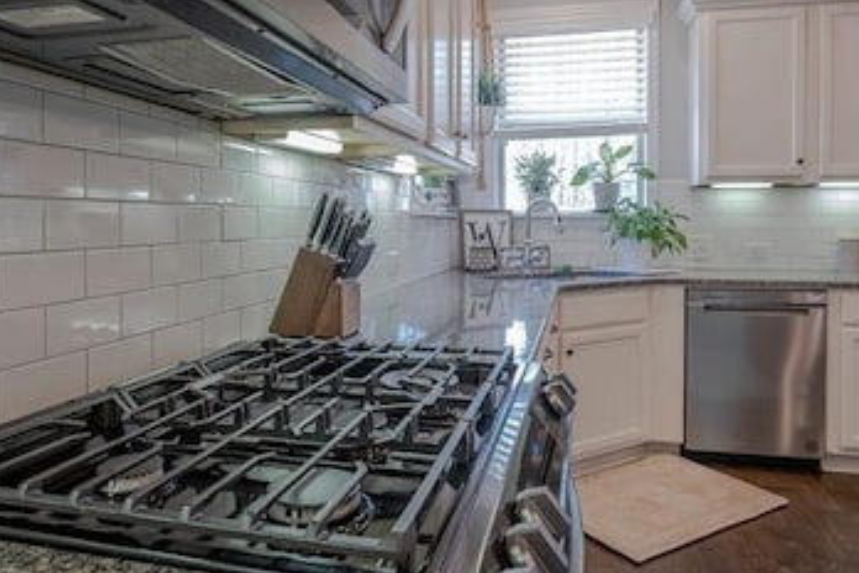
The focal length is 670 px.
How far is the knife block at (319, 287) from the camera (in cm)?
152.3
